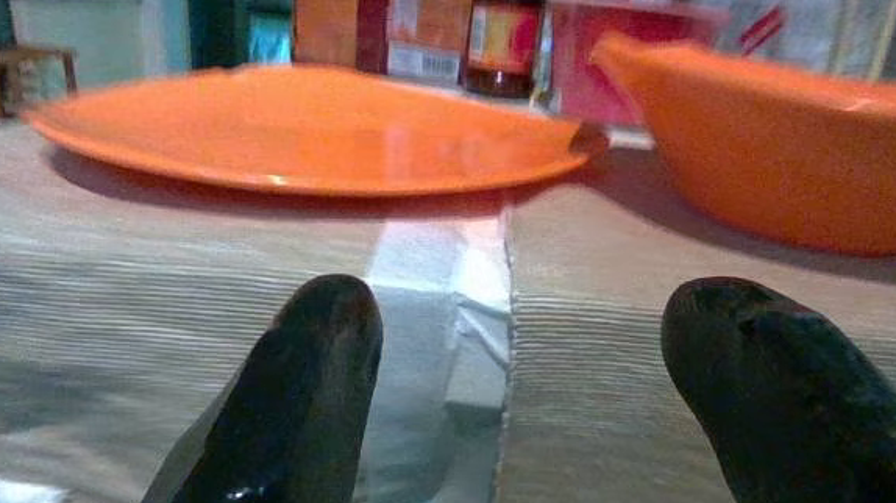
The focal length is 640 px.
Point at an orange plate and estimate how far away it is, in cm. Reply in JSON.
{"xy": [263, 114], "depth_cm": 31.1}
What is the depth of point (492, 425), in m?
0.179
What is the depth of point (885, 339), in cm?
16.7
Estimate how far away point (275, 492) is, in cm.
5.8
